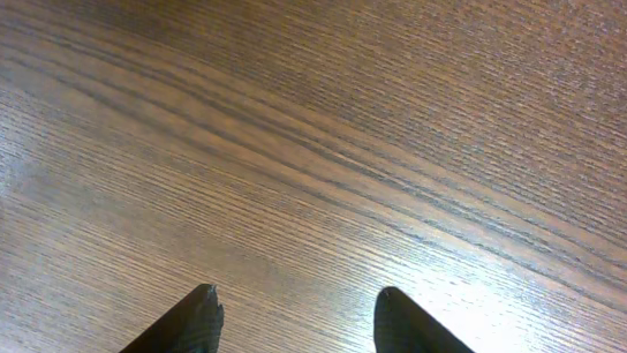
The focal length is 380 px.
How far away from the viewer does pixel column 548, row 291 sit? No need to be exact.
19 cm
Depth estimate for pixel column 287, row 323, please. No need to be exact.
20 cm
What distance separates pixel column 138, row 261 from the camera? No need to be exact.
19 cm
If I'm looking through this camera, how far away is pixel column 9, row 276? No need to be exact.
20 cm
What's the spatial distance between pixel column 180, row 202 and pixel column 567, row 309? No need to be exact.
20 cm
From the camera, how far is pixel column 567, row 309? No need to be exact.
19 cm
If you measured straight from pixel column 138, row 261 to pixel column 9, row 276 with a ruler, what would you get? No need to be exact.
8 cm
